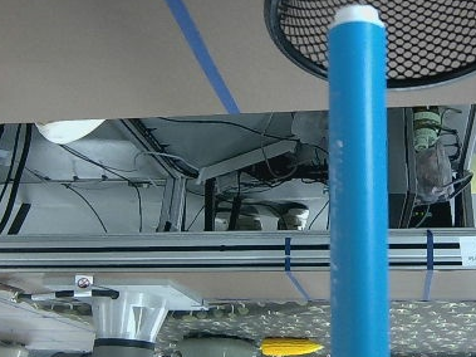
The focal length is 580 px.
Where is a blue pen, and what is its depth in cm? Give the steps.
Pixel: (358, 224)
Edge pixels: (330, 227), (387, 227)
Apparent size = 387 − 330 = 57 px
Actual size ≈ 1.4 cm
Depth = focal length × actual size / apparent size = 580 × 1.4 / 57 = 14.2 cm
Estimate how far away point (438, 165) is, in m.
2.063
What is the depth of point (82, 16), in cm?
35.0
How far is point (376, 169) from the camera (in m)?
0.140
